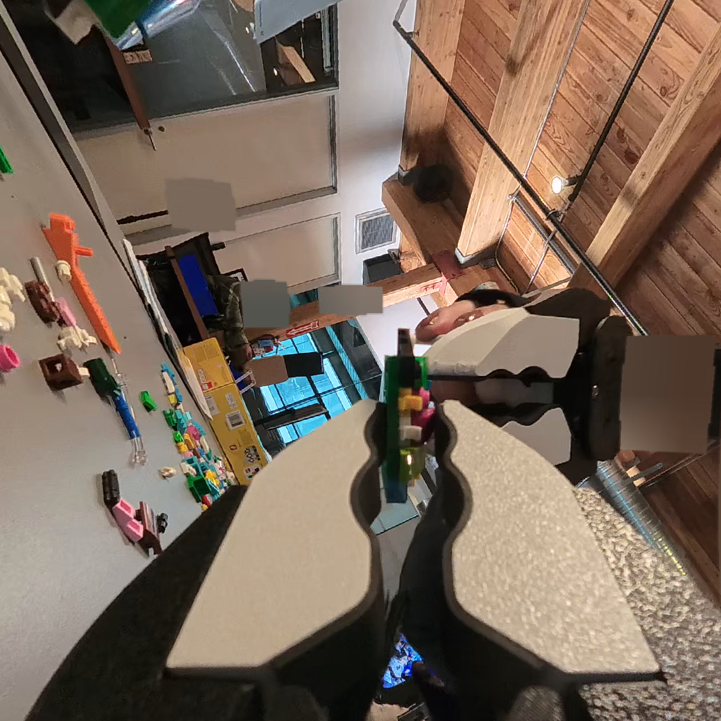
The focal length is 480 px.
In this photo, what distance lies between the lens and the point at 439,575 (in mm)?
250

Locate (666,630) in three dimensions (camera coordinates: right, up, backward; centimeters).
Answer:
(4.4, -3.9, -5.8)

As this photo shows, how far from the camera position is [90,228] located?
0.43m

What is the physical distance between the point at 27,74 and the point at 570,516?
0.57 meters

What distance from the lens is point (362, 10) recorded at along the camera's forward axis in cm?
402.1

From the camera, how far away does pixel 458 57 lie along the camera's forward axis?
173.90 inches

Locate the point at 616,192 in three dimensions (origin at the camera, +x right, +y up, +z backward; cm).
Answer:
(171.6, 105.7, -320.2)

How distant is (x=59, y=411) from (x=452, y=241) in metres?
4.97

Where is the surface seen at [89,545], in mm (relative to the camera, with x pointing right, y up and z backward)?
(-79, -57, -144)

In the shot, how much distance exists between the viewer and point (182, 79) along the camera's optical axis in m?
3.99

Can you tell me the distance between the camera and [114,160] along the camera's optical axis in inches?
164.69

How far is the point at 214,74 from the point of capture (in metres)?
4.03

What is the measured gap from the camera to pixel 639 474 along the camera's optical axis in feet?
10.13

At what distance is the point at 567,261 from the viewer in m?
3.73
